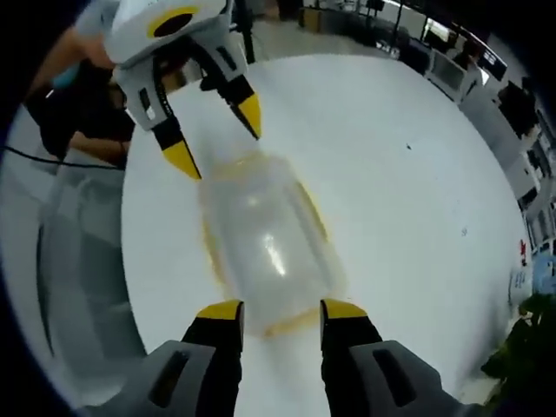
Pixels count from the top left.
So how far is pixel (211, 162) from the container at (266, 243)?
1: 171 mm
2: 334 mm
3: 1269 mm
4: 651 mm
1: 171 mm

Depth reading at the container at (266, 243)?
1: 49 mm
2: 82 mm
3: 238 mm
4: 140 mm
3: 238 mm

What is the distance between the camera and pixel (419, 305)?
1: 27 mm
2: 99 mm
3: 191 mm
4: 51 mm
3: 191 mm

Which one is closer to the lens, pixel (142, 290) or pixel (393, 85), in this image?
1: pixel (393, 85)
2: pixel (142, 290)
2: pixel (142, 290)

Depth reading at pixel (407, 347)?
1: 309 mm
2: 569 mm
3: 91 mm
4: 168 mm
4: 168 mm

